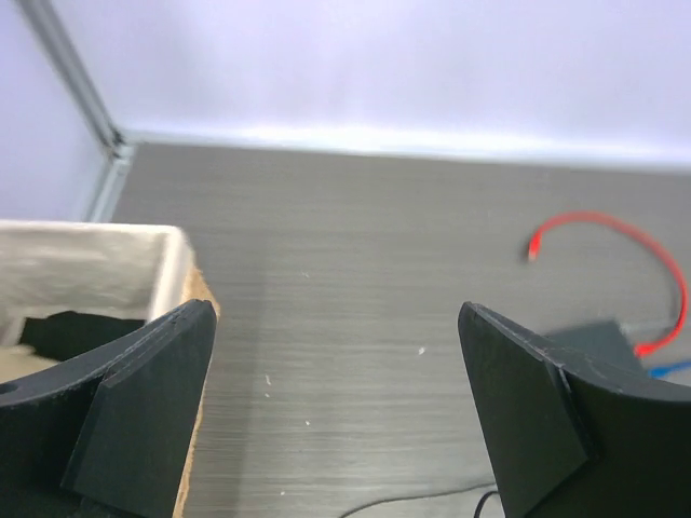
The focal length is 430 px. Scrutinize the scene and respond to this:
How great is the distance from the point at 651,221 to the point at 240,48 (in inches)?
25.86

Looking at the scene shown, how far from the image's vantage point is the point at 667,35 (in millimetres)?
546

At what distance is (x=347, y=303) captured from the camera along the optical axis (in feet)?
1.786

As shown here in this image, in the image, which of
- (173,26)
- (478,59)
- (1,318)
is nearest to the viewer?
(1,318)

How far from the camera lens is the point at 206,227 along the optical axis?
1.932 ft

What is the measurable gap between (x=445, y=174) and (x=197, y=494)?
0.541m

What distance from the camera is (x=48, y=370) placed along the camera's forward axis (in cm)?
8.8

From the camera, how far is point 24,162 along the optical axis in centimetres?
51.9

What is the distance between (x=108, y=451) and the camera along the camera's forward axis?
8.2 centimetres

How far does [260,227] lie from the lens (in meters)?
0.595

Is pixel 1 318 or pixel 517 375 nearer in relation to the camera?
pixel 517 375

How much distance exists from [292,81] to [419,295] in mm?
349

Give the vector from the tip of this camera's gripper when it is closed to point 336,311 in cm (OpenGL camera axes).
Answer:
(-1.0, -4.5, -38.9)

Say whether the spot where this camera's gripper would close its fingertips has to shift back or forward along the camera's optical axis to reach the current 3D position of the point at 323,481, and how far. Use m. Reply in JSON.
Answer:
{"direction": "forward", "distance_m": 0.290}

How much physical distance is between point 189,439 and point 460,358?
43.7 centimetres

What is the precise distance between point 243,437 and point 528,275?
16.54 inches

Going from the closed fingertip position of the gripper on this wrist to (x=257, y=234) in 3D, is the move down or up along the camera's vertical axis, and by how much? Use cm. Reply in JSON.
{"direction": "up", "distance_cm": 5.5}

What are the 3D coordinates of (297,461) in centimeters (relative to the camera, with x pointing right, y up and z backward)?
(-5.2, -21.3, -44.8)

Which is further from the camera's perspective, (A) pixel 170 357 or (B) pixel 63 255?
(B) pixel 63 255

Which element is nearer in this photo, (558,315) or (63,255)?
(63,255)

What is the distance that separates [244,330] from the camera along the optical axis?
0.517 metres

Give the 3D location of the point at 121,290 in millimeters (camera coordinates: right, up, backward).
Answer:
(-243, -32, -454)

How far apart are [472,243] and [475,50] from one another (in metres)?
0.260

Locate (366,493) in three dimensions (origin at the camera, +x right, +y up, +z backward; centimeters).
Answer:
(2.1, -24.1, -43.7)

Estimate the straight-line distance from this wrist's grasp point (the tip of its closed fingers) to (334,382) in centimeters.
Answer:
36.5

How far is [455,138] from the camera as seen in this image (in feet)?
2.276

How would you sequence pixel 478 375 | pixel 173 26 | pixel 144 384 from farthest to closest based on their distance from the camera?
pixel 173 26, pixel 478 375, pixel 144 384
